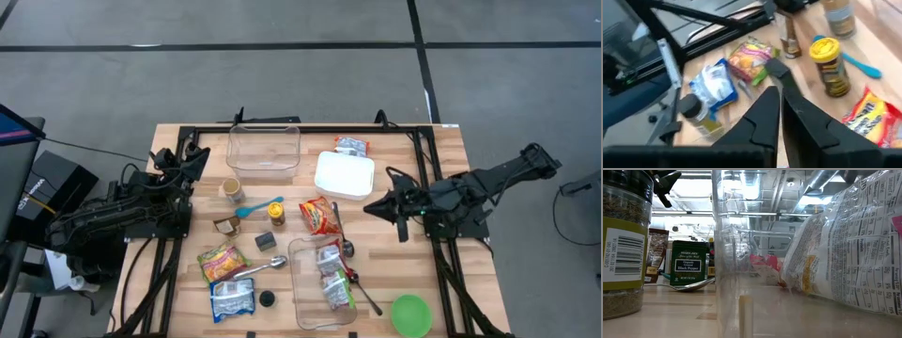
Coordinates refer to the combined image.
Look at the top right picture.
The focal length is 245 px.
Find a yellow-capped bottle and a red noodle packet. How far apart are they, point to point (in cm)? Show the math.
Yellow-capped bottle: at (829, 65), depth ≈ 40.0 cm
Red noodle packet: at (885, 122), depth ≈ 32.6 cm
Gap in the image plane ≈ 9.2 cm
Depth gap = 40.0 - 32.6 = 7.4 cm
Straight-line distance = sqrt(gap in the image plane^2 + depth gap^2) = sqrt(9.2^2 + 7.4^2) = 11.8 cm
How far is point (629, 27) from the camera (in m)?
1.571
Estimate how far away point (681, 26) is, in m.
2.919
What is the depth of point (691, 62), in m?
0.758
